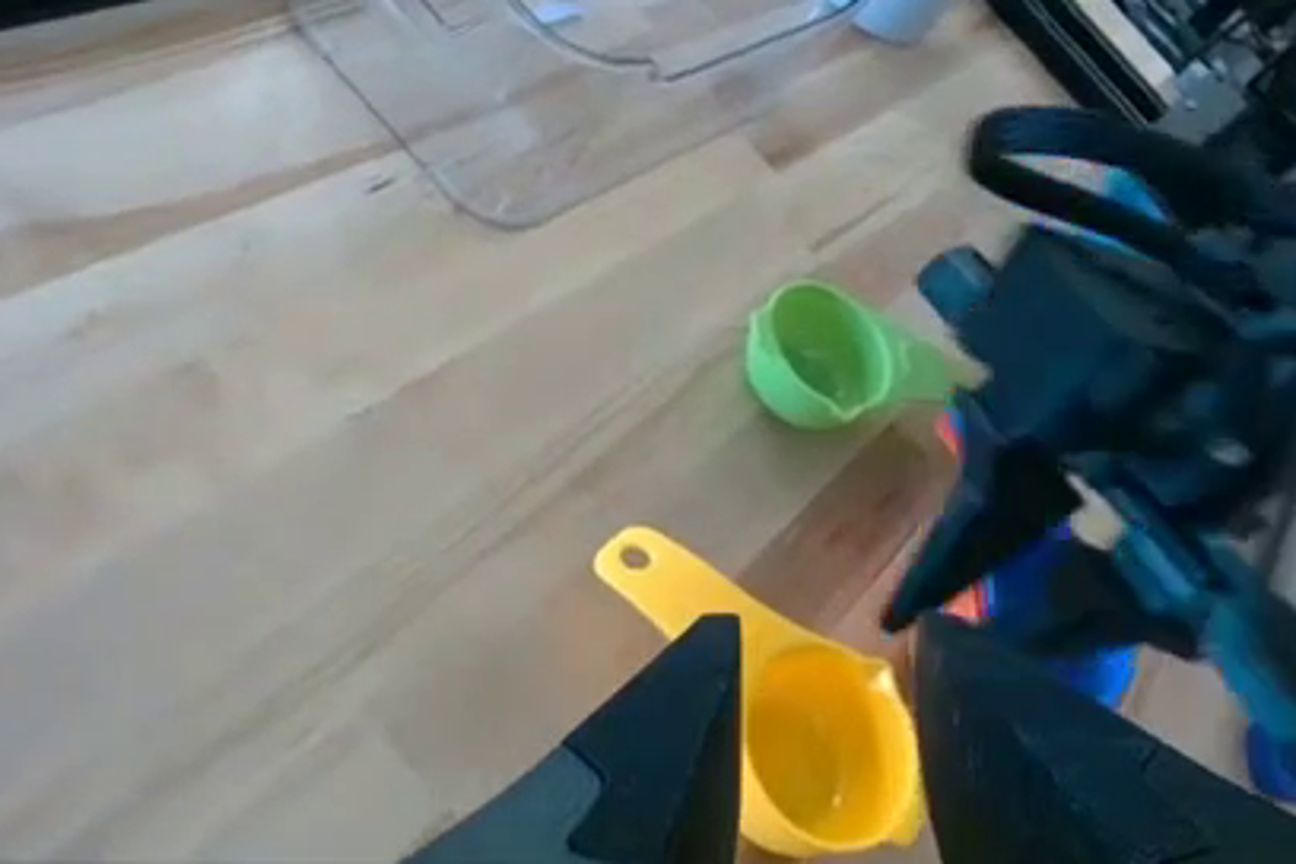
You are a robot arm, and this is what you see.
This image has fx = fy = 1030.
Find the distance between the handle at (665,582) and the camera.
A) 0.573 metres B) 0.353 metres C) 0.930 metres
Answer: B)
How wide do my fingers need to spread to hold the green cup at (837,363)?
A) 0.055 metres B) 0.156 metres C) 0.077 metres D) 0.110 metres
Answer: C)
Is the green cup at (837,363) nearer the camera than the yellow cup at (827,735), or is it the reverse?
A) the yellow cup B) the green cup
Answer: A)
